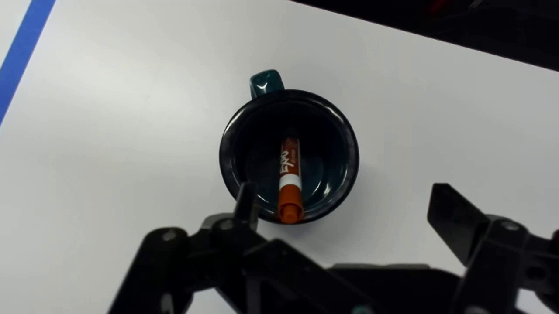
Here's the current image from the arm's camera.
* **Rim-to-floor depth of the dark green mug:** 8.3 centimeters
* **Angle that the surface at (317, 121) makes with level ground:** 84 degrees
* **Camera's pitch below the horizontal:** 80 degrees
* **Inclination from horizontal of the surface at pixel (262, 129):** 83 degrees
